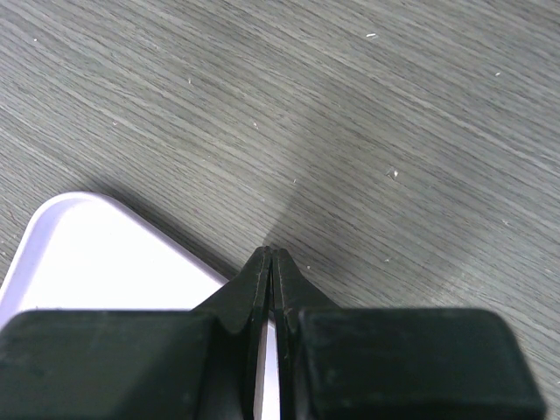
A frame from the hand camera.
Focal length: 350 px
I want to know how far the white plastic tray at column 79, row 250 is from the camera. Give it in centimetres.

17.1 centimeters

